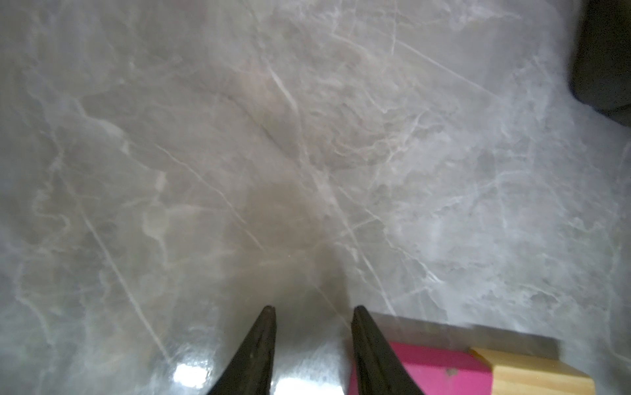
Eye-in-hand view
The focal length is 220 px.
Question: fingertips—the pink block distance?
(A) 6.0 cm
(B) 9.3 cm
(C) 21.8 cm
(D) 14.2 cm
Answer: A

